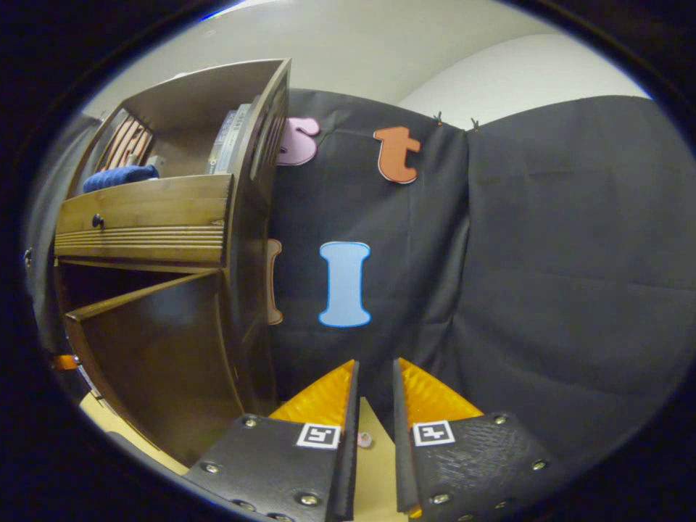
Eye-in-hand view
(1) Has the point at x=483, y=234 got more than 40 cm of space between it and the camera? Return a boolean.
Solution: True
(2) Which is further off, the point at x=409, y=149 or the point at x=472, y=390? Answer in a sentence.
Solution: It's the point at x=409, y=149.
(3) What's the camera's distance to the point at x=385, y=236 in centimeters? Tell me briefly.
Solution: Roughly 65.8 cm from the viewpoint.
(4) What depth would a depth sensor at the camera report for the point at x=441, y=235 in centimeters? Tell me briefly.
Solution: Maybe 67.4 cm.
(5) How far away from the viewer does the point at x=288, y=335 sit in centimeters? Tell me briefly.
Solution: Looks like 61.0 cm.
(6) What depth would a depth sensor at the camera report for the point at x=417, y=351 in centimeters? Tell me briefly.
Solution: 68.6 cm or so.
